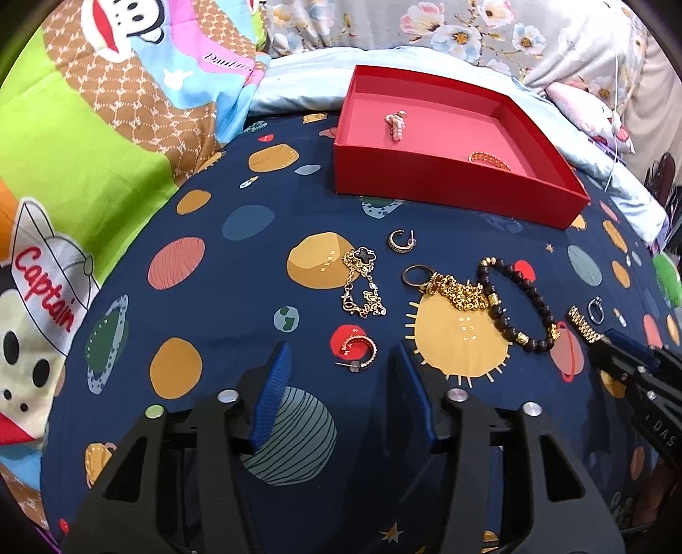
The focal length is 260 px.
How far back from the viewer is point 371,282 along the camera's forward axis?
15.3cm

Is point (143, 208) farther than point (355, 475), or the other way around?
point (143, 208)

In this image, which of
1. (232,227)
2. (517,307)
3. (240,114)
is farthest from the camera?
(240,114)

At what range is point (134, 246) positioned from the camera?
0.578 ft

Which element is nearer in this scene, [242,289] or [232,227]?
[242,289]

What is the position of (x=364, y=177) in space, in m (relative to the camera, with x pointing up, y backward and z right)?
(0.075, -0.188, 0.018)

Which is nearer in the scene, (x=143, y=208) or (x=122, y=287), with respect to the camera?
(x=122, y=287)

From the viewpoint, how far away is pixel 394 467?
9.1 centimetres

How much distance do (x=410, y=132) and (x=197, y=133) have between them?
26.5cm

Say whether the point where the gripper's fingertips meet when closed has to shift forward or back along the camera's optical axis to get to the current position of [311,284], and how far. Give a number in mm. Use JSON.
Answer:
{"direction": "forward", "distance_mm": 22}

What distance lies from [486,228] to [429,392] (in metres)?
0.157

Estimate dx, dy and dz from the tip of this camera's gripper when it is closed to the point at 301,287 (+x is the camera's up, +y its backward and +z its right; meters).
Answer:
(0.029, -0.020, -0.022)

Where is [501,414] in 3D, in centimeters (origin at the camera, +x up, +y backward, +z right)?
(-4.5, -6.5, 5.3)

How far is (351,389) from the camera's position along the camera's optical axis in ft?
0.378

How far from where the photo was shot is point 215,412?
2.50 inches

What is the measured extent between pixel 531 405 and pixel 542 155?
30.7cm

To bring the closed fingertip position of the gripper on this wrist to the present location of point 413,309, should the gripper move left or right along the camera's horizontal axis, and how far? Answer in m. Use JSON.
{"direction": "right", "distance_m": 0.041}

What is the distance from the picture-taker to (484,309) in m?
0.142

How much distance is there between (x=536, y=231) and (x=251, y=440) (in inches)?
9.82

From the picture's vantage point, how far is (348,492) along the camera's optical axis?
8.4cm

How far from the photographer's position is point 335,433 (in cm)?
10.2

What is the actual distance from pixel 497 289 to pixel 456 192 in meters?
0.083

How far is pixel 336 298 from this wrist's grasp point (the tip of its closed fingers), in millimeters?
28

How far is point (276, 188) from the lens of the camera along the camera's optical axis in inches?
8.48

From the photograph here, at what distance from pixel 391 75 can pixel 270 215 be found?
288 mm

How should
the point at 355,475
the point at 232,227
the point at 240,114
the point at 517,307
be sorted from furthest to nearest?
the point at 240,114
the point at 232,227
the point at 517,307
the point at 355,475

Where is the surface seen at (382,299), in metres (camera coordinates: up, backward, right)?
(-0.013, -0.147, 0.024)
